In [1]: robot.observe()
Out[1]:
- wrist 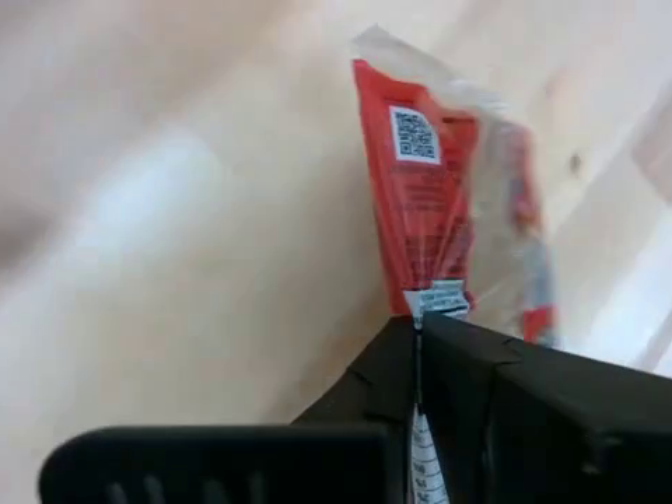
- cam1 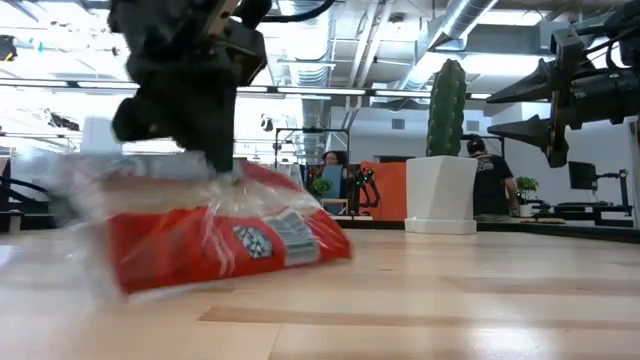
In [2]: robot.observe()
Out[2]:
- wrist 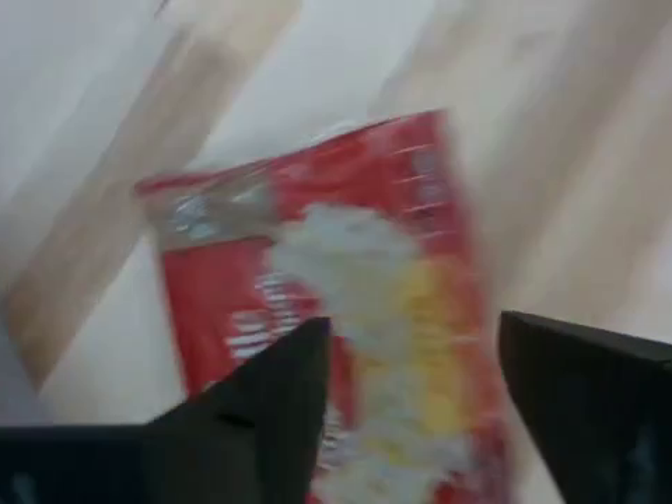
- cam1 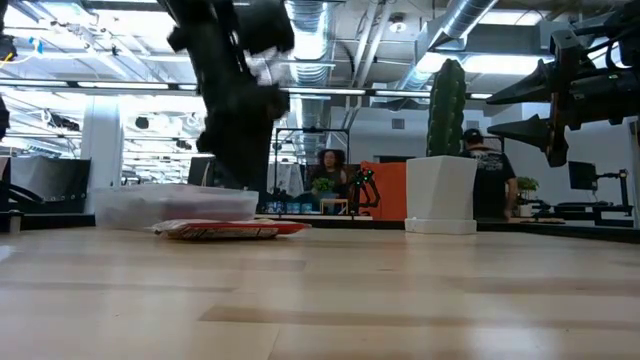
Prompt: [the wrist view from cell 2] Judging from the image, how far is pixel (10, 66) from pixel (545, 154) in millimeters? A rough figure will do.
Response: 258

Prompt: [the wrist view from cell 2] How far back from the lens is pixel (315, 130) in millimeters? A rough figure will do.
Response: 222

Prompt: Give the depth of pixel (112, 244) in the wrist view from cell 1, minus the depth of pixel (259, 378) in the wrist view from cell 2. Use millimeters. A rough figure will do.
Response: 92

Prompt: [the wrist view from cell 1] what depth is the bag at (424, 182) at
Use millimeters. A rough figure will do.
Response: 120

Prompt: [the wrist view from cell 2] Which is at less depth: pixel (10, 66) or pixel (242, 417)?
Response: pixel (242, 417)

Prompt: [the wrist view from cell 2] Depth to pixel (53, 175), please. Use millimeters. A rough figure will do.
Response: 207

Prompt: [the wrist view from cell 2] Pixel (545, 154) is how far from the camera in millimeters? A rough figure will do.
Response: 232

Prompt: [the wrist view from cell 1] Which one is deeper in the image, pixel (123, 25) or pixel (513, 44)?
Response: pixel (513, 44)

